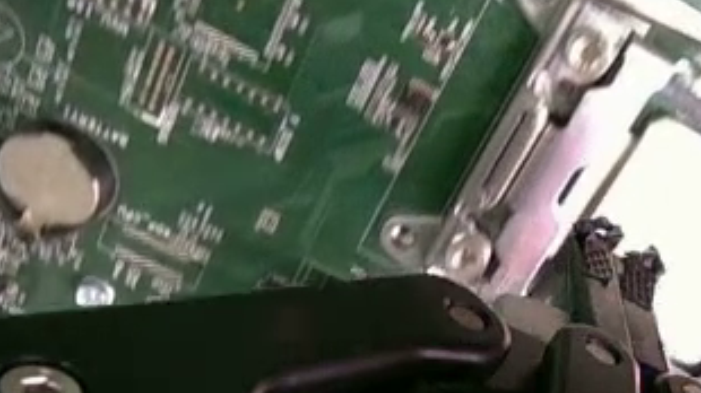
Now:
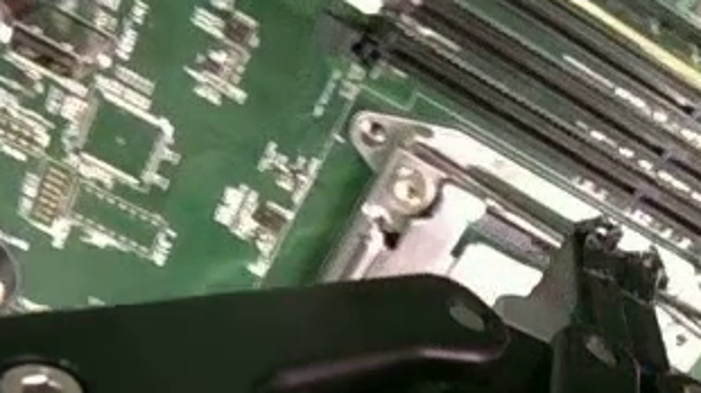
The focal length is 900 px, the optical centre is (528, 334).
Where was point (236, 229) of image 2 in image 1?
[370, 113]
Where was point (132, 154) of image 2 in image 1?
[252, 22]
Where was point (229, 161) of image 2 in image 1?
[366, 27]
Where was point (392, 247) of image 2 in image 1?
[559, 124]
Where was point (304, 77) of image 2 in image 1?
out of view
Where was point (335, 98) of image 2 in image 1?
out of view
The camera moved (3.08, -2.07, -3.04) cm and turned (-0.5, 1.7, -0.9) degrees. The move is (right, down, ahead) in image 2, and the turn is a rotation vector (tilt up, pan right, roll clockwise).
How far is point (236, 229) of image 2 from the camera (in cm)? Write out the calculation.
Match in image 1: (370, 113)
Lens distortion: small
With the camera's turn undone = (370, 113) rotated by (0.5, -1.7, 0.9) degrees = (346, 101)
Parallax in y = 101 - 229 = -128 px
Pixels from centre = 101 - 334 = -233 px
Depth = (focal length · move down - pixels from centre · move ahead) / parallax = (900 · (-2.07) - (-233) · (-3.04)) / (-128) = (-1863 - 708.32) / (-128) = -2571.32 / (-128) = 20.1 cm
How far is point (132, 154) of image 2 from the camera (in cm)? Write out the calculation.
Match in image 1: (252, 22)
Lens distortion: small
With the camera's turn undone = (252, 22) rotated by (0.5, -1.7, 0.9) degrees = (227, 6)
Parallax in y = 6 - 154 = -148 px
Pixels from centre = 6 - 334 = -328 px
Depth = (focal length · move down - pixels from centre · move ahead) / parallax = (900 · (-2.07) - (-328) · (-3.04)) / (-148) = (-1863 - 997.12) / (-148) = -2860.12 / (-148) = 19.3 cm
